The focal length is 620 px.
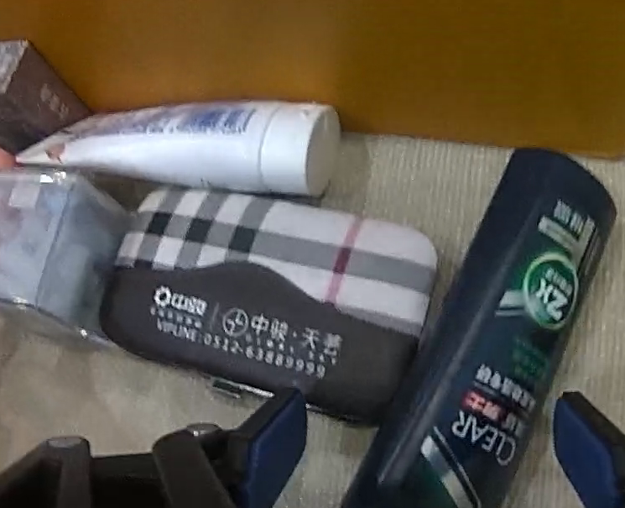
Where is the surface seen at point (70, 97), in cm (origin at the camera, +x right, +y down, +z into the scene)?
(-10.2, -6.3, 23.8)

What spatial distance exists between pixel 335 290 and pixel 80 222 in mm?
81

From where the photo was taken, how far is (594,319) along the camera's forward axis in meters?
0.182

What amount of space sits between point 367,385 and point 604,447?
0.077 metres

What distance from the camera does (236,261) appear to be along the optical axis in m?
0.188

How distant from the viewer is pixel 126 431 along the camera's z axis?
0.198m

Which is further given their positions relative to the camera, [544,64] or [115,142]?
[115,142]

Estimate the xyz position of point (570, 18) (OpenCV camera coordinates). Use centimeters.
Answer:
(6.7, -6.4, 14.7)

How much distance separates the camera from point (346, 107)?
21.4 centimetres

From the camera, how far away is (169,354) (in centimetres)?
18.5

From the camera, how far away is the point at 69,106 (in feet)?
0.778

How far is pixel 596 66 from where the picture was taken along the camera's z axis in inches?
6.31

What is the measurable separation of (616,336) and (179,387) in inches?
5.63

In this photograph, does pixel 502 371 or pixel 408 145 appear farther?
pixel 408 145

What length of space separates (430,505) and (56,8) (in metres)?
0.196

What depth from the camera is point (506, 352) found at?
14.7 cm

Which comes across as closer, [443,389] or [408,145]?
[443,389]

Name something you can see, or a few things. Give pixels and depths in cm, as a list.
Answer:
- plaid case [283, 277]: 18.2 cm
- dark navy shampoo bottle [510, 327]: 14.9 cm
